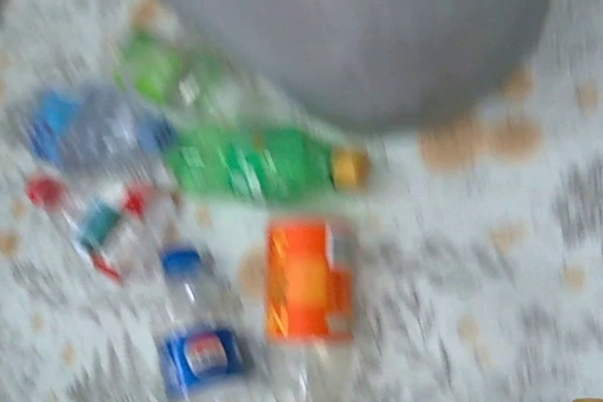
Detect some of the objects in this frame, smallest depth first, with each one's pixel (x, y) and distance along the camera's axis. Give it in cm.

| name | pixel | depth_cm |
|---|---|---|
| green plastic bottle | [267, 164] | 37.8 |
| clear bottle with red cap | [121, 230] | 46.8 |
| bottle with blue label | [93, 128] | 50.4 |

